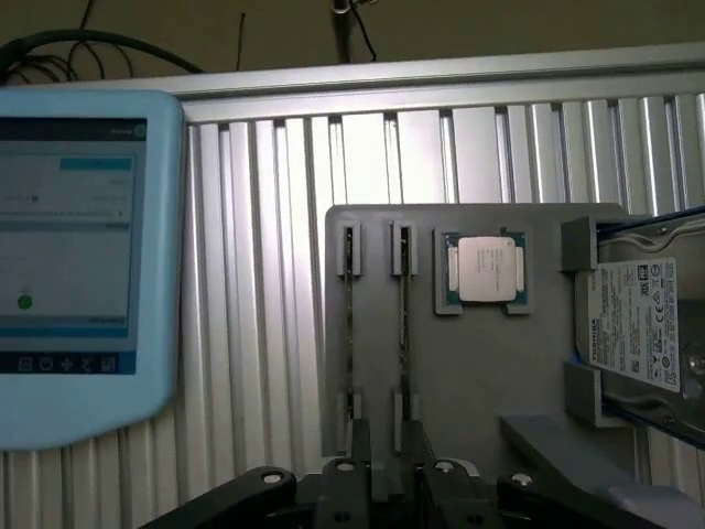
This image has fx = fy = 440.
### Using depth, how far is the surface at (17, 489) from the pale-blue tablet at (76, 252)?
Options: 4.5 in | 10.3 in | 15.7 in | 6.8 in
6.8 in

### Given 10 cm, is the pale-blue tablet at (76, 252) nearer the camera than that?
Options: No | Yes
No

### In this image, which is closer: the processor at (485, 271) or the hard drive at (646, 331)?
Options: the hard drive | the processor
the hard drive

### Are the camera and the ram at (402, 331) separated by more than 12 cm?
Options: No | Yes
Yes

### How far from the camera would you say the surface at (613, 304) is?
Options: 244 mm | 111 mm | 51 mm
244 mm

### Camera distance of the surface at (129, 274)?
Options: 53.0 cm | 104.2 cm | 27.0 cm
27.0 cm

